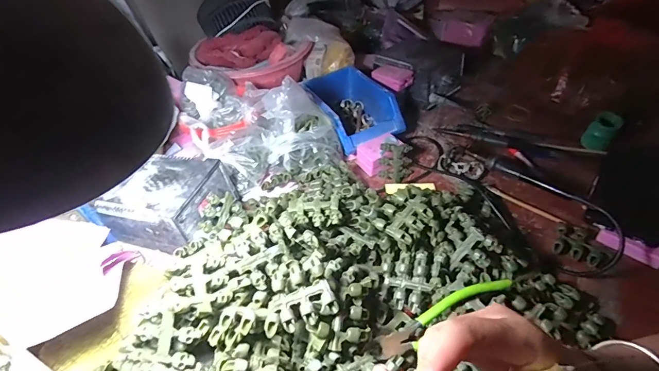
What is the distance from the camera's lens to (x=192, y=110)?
0.62 metres

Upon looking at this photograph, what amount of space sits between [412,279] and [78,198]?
0.33 m

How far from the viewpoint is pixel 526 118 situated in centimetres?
66.5

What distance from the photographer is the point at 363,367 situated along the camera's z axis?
332 mm

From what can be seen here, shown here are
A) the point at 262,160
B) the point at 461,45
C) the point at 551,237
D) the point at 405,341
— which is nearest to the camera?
the point at 405,341

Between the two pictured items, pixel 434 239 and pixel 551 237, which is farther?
pixel 551 237

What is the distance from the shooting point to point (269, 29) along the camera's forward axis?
0.71 m

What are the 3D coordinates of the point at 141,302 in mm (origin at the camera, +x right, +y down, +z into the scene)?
(-207, 129, 392)

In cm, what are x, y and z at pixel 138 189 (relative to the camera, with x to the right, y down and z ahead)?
(-25.4, 0.5, 47.1)

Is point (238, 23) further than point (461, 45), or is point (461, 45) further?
point (461, 45)

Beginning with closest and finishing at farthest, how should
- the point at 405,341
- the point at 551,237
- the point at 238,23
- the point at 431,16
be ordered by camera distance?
1. the point at 405,341
2. the point at 551,237
3. the point at 238,23
4. the point at 431,16

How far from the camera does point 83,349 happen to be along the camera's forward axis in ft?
1.23

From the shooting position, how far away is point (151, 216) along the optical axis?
43.7 cm

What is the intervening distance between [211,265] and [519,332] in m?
0.27

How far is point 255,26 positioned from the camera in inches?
27.43

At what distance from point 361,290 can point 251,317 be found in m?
0.11

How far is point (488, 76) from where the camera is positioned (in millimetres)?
842

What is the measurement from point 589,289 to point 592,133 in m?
0.28

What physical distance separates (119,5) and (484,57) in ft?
2.44

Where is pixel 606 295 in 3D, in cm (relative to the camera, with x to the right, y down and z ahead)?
(31.9, 12.7, 40.9)

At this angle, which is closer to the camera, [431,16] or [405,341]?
[405,341]

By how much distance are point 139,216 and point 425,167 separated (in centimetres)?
42.8

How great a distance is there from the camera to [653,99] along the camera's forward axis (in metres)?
0.62
